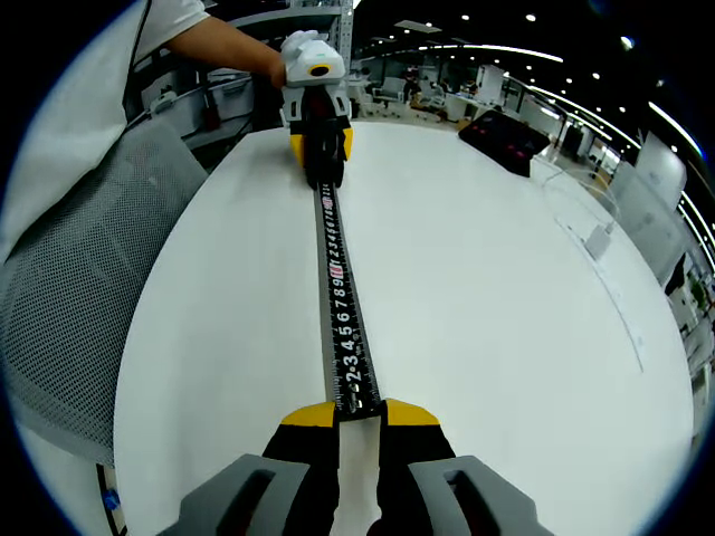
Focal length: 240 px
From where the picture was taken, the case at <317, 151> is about 24.0 centimeters away.
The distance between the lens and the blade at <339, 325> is 14.6 centimeters.
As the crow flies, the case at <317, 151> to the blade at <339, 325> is 20.5 centimeters.
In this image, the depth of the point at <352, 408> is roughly 10.7 centimeters.
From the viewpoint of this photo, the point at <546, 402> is 11.5 centimeters away.
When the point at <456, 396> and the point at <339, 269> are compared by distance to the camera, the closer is the point at <456, 396>.
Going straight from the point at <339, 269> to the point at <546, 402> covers 19.0 centimeters.
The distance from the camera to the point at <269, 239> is 20.9 centimeters.
